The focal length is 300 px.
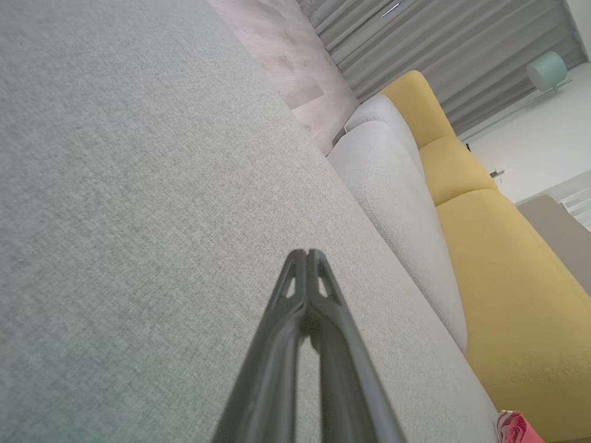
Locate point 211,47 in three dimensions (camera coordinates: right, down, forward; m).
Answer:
(-0.083, -0.172, 0.304)

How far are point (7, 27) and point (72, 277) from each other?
130mm

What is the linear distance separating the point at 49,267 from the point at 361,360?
0.119 metres

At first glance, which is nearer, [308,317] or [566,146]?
[308,317]

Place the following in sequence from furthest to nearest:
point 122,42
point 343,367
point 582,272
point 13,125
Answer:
point 582,272 > point 122,42 > point 13,125 > point 343,367

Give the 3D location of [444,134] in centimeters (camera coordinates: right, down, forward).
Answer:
(124.1, -72.8, 250.2)

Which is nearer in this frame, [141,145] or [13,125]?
[13,125]

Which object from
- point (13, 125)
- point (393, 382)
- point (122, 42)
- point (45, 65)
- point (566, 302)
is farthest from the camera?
point (566, 302)

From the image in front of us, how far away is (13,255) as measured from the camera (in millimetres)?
107

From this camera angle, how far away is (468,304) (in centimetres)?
93.6

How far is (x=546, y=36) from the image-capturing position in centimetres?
269.6

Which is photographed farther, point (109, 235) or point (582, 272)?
point (582, 272)

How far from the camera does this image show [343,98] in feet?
8.978

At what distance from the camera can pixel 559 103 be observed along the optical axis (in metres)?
2.368

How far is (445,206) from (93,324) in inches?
67.12

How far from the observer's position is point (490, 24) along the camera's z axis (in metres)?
2.776

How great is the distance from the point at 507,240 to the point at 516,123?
6.909 feet

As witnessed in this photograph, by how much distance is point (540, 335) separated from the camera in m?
0.722

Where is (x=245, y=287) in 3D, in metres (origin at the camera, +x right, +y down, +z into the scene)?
(-0.030, 0.039, 0.178)

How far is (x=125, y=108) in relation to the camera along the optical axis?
17.5cm

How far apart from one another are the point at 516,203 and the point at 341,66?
2.354 meters

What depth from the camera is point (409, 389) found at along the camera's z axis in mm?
270

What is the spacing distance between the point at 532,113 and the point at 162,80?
3.259 metres
